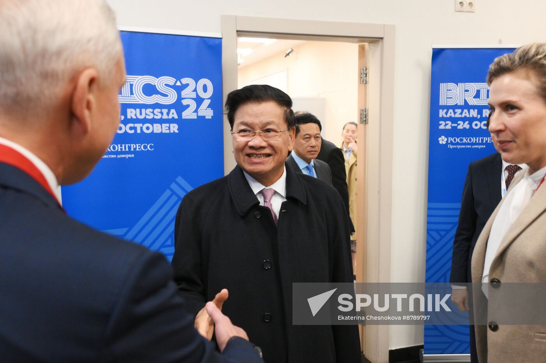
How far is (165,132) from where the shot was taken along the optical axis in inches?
96.2

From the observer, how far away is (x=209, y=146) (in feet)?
8.36

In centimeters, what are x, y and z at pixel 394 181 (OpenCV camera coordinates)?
(95, 0, 309)

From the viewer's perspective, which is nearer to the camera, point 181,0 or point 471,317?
point 471,317

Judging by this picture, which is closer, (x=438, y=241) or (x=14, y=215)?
(x=14, y=215)

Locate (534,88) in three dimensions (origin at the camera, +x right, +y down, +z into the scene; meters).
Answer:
(0.85, -0.30, 1.29)

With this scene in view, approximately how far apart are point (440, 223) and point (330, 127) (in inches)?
182

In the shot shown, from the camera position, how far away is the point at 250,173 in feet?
5.41

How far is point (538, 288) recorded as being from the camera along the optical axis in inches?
48.4

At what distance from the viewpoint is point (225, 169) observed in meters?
2.70

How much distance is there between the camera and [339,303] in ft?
5.53

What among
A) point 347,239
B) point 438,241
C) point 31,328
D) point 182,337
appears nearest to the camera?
point 31,328

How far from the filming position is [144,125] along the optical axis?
2.40m

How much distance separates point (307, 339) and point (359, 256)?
1.89m

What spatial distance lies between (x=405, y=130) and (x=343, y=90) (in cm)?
403

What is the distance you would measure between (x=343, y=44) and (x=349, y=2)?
4.16 m

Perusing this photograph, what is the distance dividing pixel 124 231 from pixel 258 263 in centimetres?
122

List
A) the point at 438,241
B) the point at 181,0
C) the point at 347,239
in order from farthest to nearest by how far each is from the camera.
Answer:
the point at 438,241 > the point at 181,0 > the point at 347,239

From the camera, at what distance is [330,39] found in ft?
9.47

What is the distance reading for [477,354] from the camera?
5.03 ft

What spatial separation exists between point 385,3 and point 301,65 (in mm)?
5809

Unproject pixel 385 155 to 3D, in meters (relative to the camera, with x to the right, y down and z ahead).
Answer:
(0.86, -0.20, 3.03)
